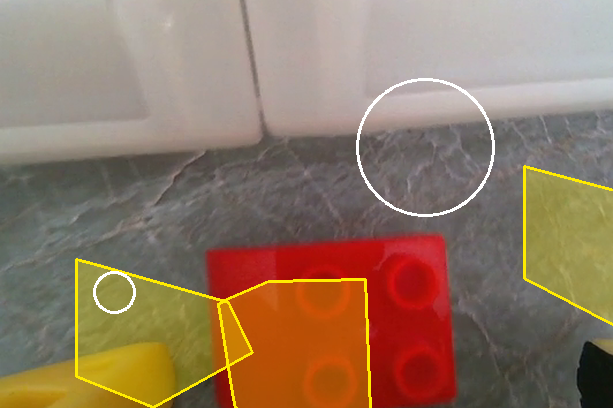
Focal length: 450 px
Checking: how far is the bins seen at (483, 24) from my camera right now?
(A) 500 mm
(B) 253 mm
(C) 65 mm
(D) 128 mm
C
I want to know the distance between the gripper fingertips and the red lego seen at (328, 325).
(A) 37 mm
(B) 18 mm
B
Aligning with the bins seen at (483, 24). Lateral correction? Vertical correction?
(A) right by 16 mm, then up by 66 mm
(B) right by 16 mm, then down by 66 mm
A
